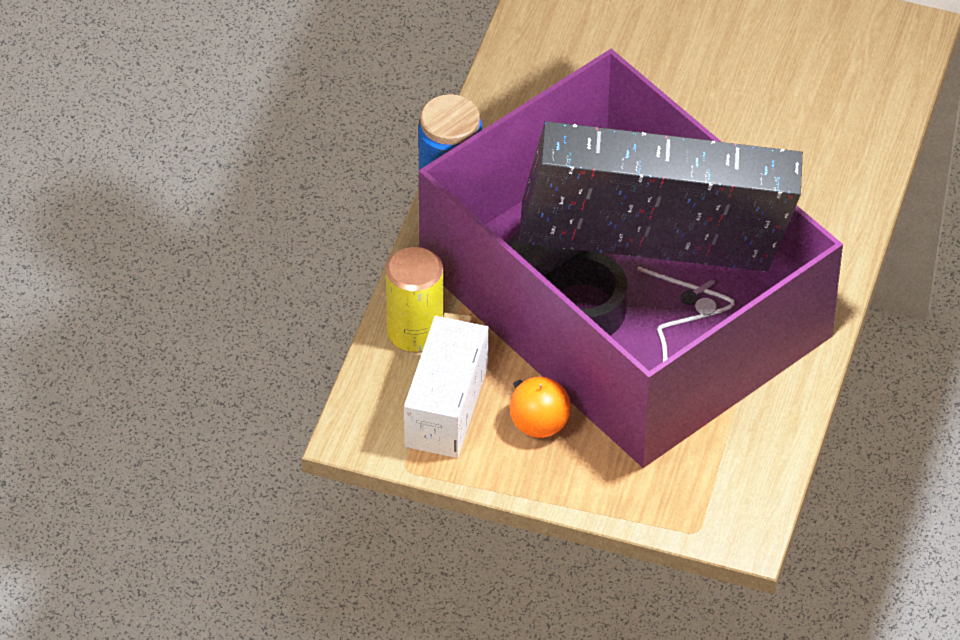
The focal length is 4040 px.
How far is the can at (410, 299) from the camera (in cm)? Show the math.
True size ≈ 6.5 cm
Opposite edges: (386, 299), (442, 299)
Size in pixels = 442 − 386 = 56 px
Distance from the camera = focal length × true size ÷ size in pixels = 4040 × 6.5 ÷ 56 = 468.9 cm
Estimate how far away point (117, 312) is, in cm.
557.0
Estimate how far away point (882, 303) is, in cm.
557.2
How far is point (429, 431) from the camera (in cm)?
462.5
